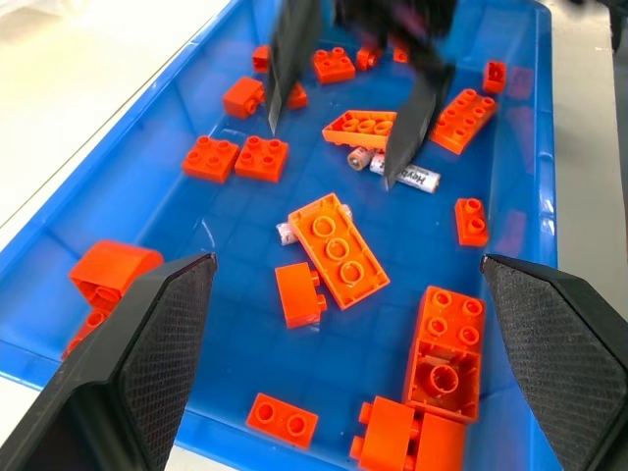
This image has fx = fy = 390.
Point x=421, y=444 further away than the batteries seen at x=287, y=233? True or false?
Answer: false
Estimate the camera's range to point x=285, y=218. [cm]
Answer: It's roughly 24.6cm from the lens.
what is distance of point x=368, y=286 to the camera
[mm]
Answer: Close to 208mm.
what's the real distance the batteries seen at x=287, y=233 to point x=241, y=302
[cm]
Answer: ~4.7cm
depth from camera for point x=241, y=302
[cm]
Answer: About 21.5cm from the camera.
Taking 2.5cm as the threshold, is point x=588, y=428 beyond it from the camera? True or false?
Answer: true
